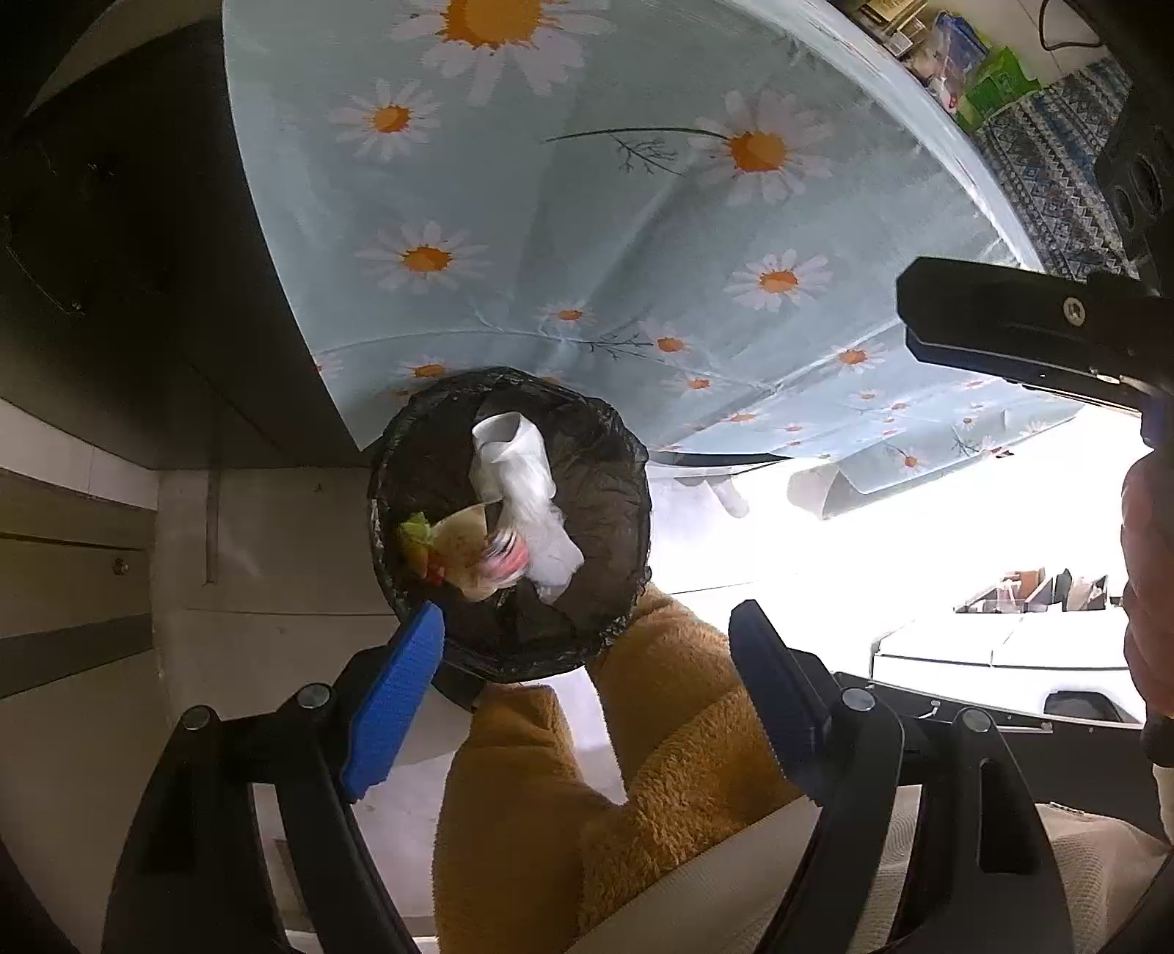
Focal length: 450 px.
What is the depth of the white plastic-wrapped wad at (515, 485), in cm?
43.1
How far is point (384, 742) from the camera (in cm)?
7.4
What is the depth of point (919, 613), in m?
1.442
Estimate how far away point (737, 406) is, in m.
0.418
